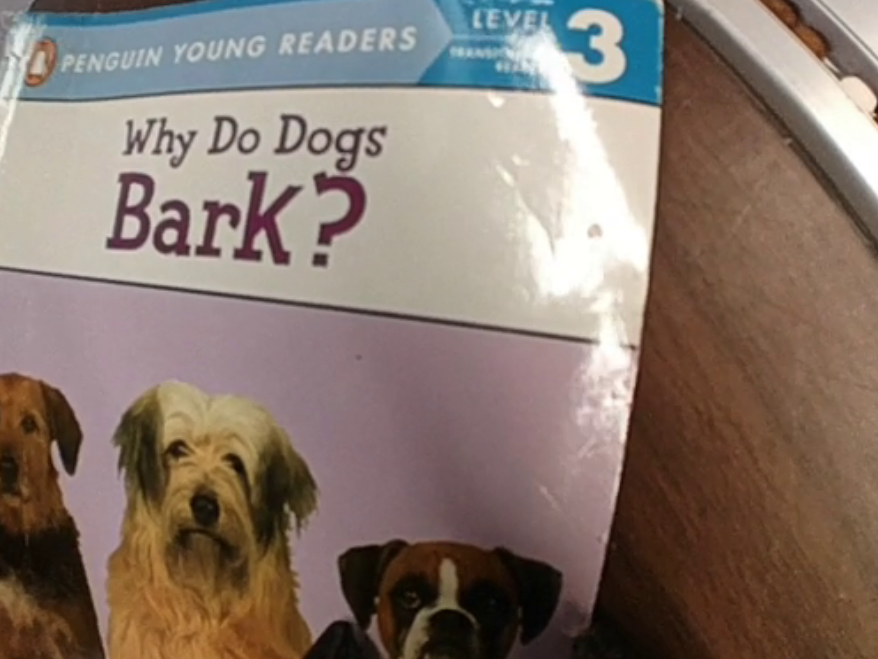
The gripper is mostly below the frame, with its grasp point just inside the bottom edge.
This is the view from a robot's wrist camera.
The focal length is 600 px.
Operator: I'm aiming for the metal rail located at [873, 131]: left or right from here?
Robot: My answer: right.
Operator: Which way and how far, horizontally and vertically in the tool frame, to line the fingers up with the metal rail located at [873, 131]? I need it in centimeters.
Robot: The gripper should go 6.7 centimeters to the right and 8.6 centimeters up.
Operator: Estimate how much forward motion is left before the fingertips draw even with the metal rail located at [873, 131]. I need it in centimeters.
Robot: 2.4 centimeters from the fingertips.
